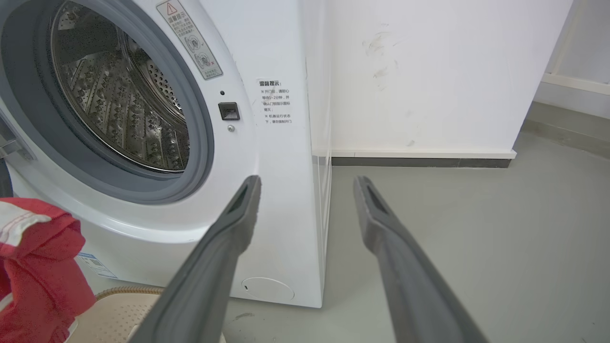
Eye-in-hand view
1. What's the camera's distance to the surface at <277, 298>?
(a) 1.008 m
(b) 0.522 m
b
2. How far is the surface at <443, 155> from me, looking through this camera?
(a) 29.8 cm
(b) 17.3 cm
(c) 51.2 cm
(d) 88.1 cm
d
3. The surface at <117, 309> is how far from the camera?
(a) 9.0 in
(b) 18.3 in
b
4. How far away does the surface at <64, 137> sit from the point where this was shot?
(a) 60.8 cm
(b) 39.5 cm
b
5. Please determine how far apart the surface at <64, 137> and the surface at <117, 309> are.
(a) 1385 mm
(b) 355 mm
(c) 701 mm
b
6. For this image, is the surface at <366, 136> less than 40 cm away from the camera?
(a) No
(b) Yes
a
